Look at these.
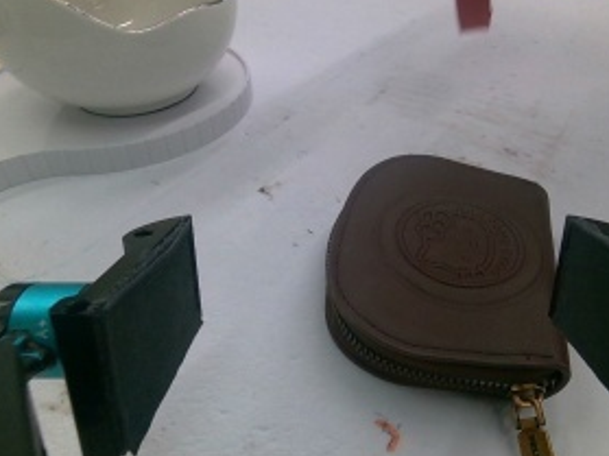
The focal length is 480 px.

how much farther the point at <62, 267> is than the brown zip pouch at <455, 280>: 48 millimeters
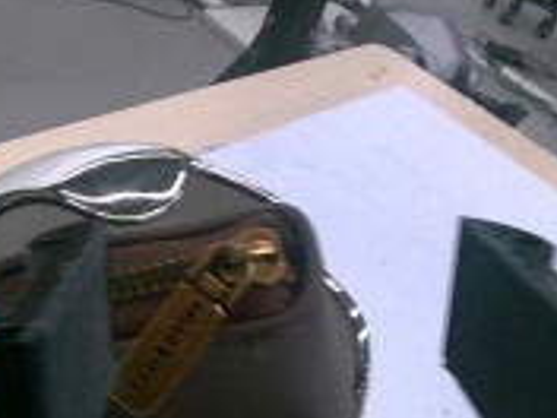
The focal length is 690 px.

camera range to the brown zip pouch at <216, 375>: 128 millimeters
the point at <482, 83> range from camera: 2574 millimeters
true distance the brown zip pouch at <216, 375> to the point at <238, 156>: 314 millimeters
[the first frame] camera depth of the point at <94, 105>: 263 millimeters
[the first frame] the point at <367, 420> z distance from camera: 155 millimeters
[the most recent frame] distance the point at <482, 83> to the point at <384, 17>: 712 millimeters
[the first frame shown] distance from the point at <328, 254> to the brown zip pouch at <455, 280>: 47 millimeters
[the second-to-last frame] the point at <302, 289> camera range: 198 millimeters
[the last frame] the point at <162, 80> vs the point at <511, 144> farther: the point at <162, 80>
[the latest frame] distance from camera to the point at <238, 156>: 435 millimeters
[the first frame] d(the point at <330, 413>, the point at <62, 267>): 133 millimeters
